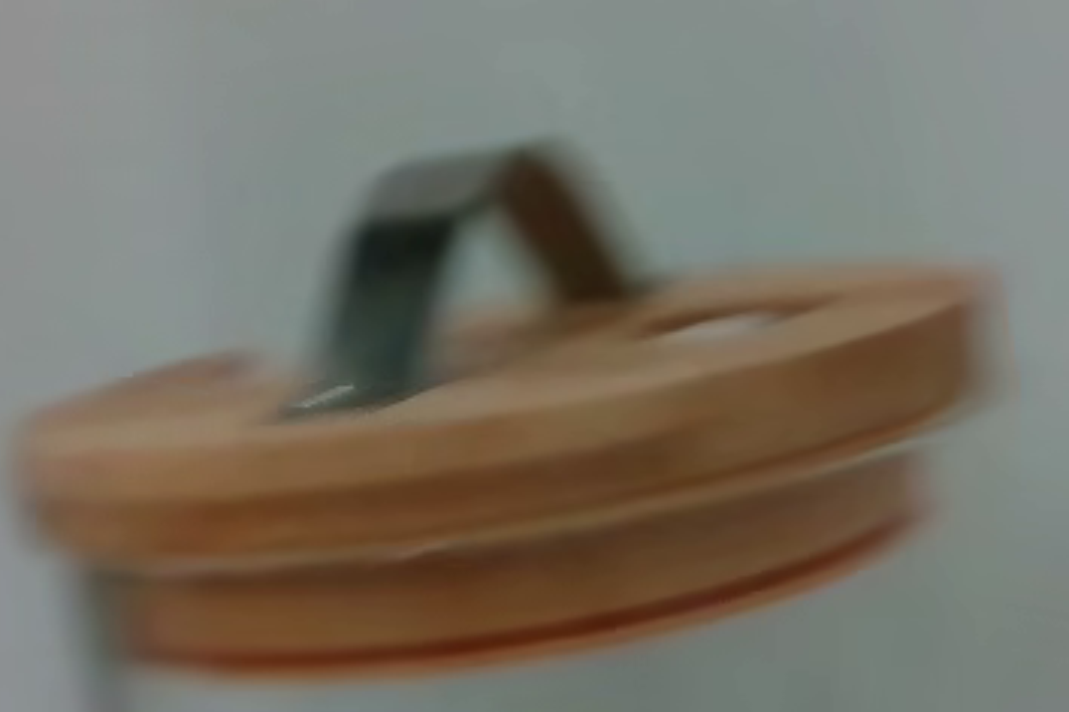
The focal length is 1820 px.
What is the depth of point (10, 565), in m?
0.699
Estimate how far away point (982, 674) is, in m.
0.448
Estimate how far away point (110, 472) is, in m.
0.263
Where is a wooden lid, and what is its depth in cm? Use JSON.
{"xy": [539, 438], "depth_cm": 25.3}
